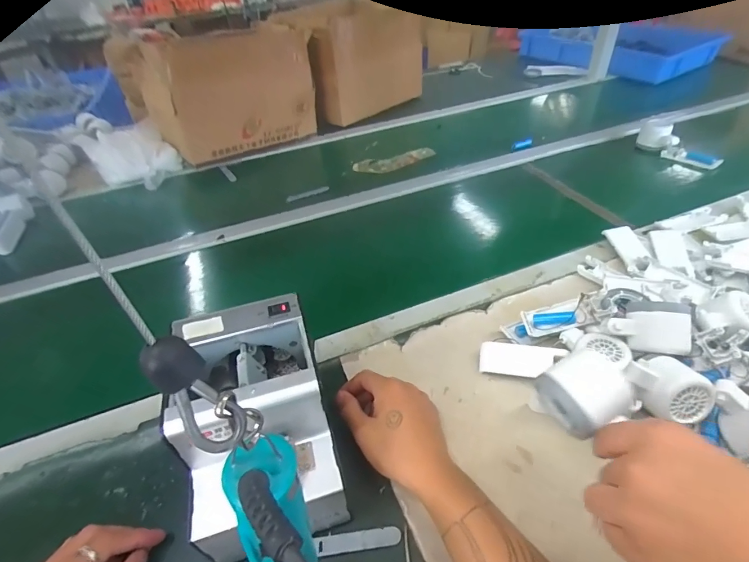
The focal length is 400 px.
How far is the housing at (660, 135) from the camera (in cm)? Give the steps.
Edges: (635, 139), (679, 139)
True size ≈ 9.6 cm
Size in pixels = 679 − 635 = 44 px
Distance = focal length × true size / size in pixels = 400 × 9.6 / 44 = 87.3 cm
